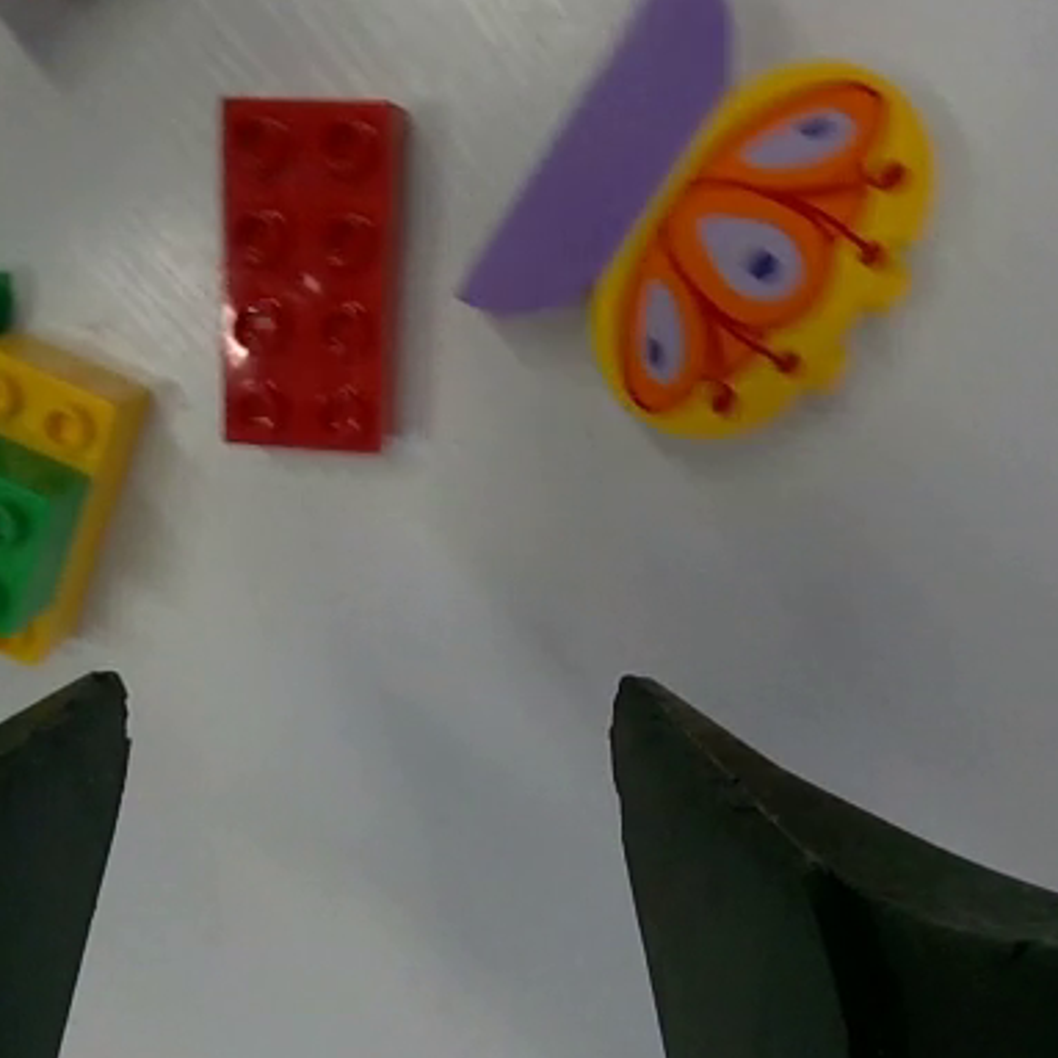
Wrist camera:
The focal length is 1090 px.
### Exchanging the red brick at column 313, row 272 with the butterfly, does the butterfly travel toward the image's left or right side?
Left.

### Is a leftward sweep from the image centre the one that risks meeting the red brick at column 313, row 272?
Yes.

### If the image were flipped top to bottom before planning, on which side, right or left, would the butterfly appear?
Right.

